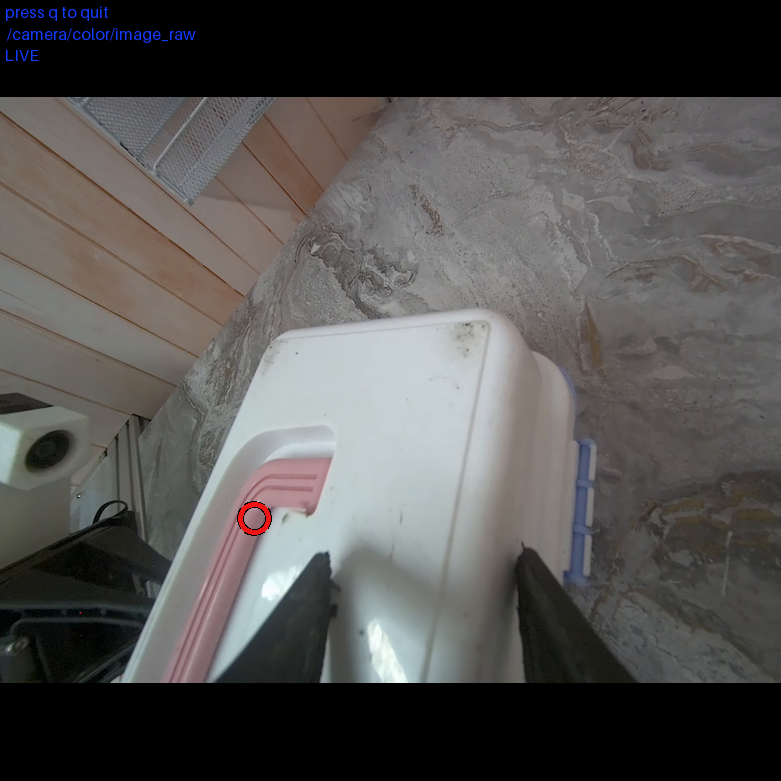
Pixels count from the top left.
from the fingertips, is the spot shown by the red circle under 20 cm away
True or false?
True
